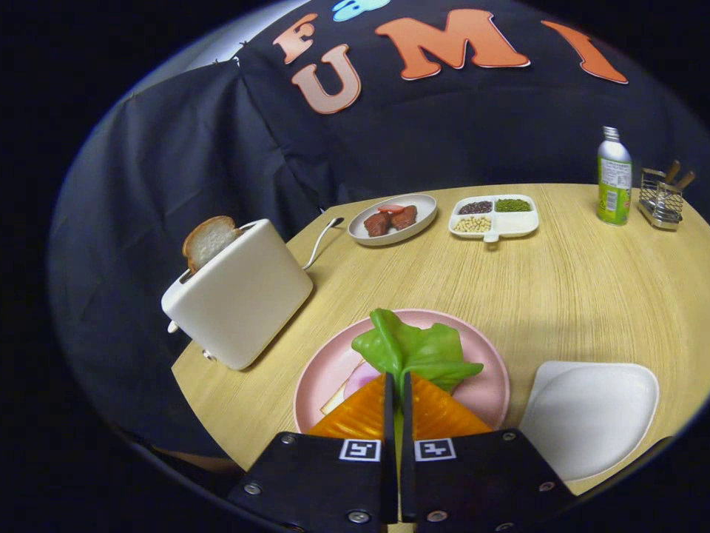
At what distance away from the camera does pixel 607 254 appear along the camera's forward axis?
0.189 m

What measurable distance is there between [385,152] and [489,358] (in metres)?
0.784

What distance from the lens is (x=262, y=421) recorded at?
0.749ft

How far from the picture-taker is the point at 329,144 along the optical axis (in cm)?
86.2

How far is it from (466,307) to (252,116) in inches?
48.22

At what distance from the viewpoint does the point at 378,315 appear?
16.2cm

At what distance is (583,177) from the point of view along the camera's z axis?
370mm

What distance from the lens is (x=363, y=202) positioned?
2.553 feet

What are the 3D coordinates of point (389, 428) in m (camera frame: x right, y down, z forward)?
(0.010, 0.075, 0.077)

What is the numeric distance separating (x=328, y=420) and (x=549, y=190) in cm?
57.0

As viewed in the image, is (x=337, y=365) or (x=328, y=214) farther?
(x=328, y=214)

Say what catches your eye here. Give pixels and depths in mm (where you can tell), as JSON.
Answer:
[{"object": "wire holder", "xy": [661, 199]}, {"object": "pink plate", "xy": [489, 356], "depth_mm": 159}, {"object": "divided dish", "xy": [494, 216], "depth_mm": 356}, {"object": "oval dish", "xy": [393, 219], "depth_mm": 505}, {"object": "green bottle", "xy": [614, 178]}, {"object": "pink slice", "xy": [362, 376], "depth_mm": 184}]

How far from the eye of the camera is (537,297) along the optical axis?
0.209 m

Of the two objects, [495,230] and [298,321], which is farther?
[298,321]

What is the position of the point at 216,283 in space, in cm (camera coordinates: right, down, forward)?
(-18.4, 2.3, 28.2)

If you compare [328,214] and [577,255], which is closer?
[577,255]

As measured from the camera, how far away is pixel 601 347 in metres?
0.120

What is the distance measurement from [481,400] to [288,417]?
0.694ft
